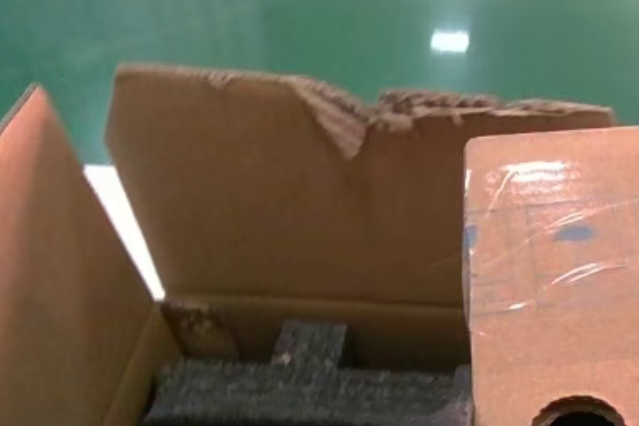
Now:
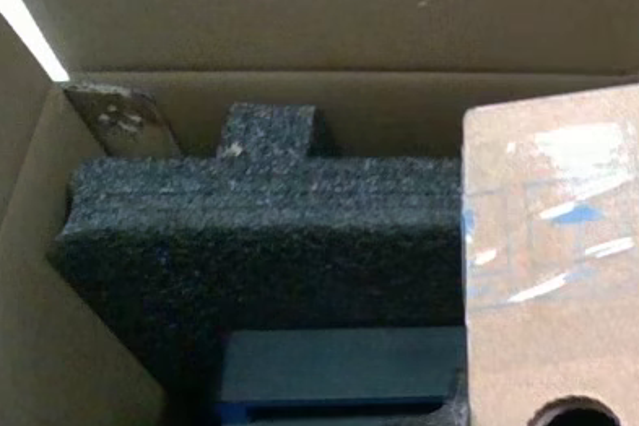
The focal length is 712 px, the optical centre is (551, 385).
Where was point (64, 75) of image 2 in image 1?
[162, 295]
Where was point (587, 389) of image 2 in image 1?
moved
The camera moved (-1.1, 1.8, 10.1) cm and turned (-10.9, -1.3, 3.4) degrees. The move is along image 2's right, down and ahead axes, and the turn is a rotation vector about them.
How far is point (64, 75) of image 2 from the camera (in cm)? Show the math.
Match in image 1: (162, 295)
Lens distortion: too large to triangulate
Depth ≈ 31.9 cm
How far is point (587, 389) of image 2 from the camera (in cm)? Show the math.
Match in image 1: it moved, so can't triangulate
Depth ≈ 14.0 cm
